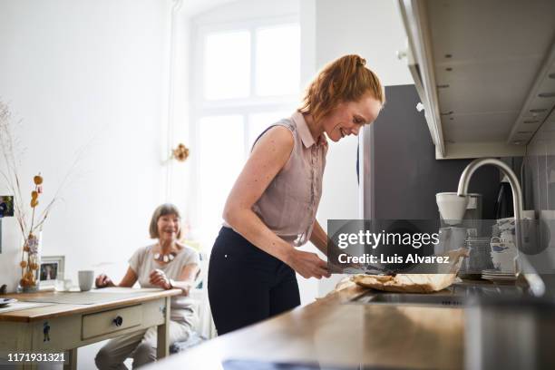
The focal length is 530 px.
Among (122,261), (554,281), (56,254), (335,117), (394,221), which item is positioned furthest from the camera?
(122,261)

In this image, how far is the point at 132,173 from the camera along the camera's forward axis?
387cm

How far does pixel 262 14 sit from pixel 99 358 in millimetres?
3056

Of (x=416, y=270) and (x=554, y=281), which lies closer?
(x=554, y=281)

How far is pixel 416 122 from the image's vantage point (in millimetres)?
2523

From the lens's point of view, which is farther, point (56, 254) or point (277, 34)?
point (277, 34)

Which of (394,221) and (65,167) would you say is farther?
(65,167)

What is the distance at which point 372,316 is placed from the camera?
809 mm

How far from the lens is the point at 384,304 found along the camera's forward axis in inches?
39.7

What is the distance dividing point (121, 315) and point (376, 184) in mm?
1299

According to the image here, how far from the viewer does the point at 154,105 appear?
4.18 meters

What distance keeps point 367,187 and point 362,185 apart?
0.23ft

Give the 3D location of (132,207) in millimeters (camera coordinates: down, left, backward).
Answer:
(163, 1058, -3859)

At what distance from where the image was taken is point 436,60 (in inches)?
43.1

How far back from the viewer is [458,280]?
5.46 ft

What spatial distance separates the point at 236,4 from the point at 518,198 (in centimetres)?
376

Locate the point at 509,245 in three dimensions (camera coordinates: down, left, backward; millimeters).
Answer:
(190, -728, -1658)

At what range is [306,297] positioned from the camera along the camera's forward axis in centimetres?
366

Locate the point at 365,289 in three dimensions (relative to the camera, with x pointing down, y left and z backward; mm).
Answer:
(266, -224, -1338)

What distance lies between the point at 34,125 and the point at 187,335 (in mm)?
1448

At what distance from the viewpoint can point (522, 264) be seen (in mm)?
1549

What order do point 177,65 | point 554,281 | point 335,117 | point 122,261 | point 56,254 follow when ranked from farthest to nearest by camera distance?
1. point 177,65
2. point 122,261
3. point 56,254
4. point 335,117
5. point 554,281

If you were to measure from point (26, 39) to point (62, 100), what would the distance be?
1.33ft
